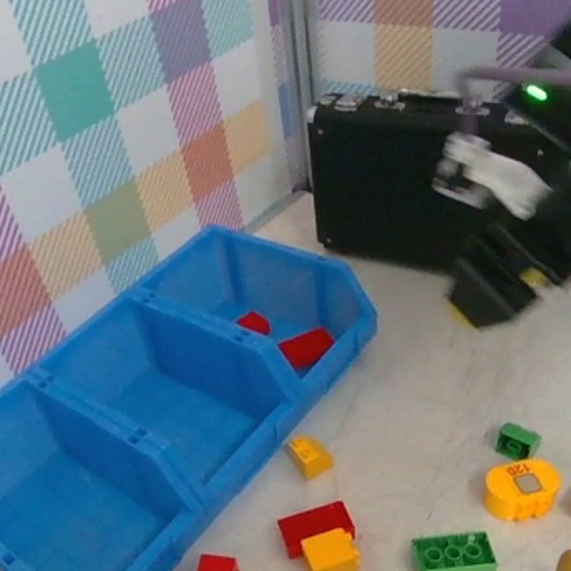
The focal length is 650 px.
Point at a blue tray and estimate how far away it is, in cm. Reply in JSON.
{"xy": [143, 440], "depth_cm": 57.8}
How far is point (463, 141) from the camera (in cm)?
49.8
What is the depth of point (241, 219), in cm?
104.1
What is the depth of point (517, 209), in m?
0.472
